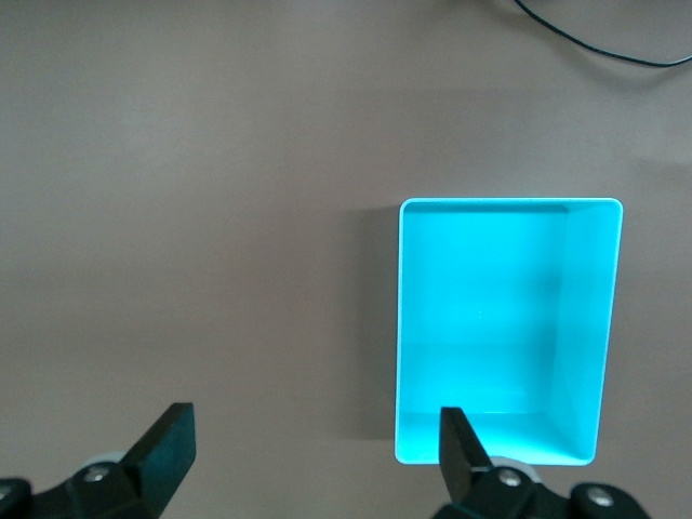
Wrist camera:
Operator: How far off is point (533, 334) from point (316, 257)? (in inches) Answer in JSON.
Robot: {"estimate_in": 12.6}
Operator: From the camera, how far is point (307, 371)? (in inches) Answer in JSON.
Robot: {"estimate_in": 23.5}
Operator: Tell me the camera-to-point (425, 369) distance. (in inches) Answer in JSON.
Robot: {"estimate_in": 23.4}
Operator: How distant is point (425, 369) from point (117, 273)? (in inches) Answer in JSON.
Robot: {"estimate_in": 17.8}
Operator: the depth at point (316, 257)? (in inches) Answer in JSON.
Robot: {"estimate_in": 22.4}
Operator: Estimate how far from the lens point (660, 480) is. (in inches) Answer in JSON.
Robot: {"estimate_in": 24.1}
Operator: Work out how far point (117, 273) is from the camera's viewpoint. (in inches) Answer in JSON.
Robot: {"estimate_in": 22.8}
